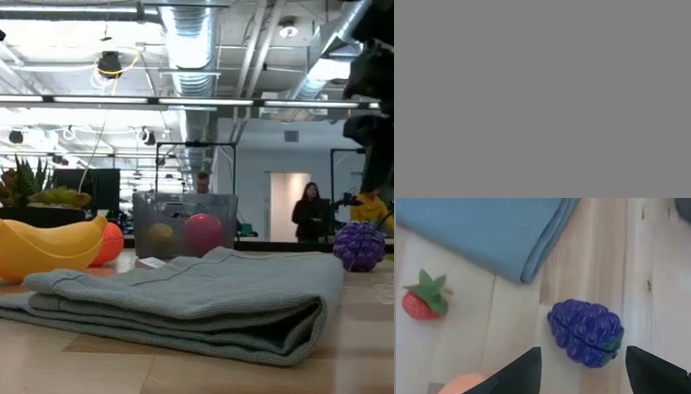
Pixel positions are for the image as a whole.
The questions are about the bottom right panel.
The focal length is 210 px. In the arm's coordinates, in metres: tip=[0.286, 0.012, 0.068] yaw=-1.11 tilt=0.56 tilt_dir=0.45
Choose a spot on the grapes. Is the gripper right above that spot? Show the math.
Grapes: pixel (584, 332)
Spot straight below the gripper: (578, 355)
Gap right in the picture ≈ 0.004 m
Gap up in the picture ≈ 0.016 m
Picture right, in the arm's axes = (cos(yaw), sin(yaw)) = (cos(-1.11), sin(-1.11)) = (0.445, -0.896)
Picture up, in the arm's axes = (-sin(yaw), cos(yaw)) = (0.896, 0.445)
Move = gap right × picture right + gap up × picture up = 0.004 × (0.445, -0.896) + 0.016 × (0.896, 0.445) = (0.016, 0.004) m
New position = tip + move = (0.286, 0.012) + (0.016, 0.004) = (0.302, 0.016) m
Length of the move = √(0.016² + 0.004²) = 0.016 m
Lined up (within 0.02 m)? 0.016 < 0.02, so yes
